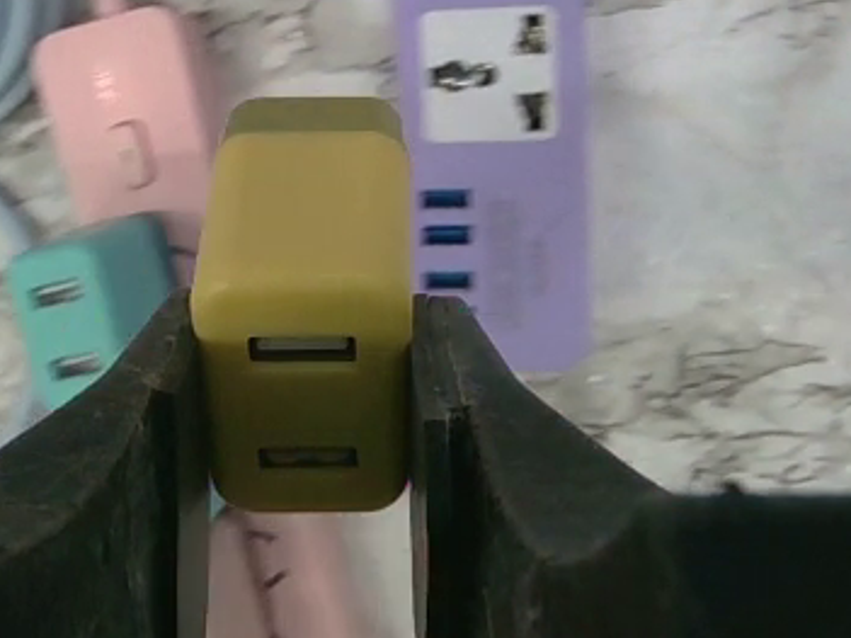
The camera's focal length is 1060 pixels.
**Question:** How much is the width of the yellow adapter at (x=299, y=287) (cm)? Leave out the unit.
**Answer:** 2.5

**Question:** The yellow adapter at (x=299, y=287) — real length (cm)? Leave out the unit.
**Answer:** 5.6

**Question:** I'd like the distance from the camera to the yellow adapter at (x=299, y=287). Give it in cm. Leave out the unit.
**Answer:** 11.8

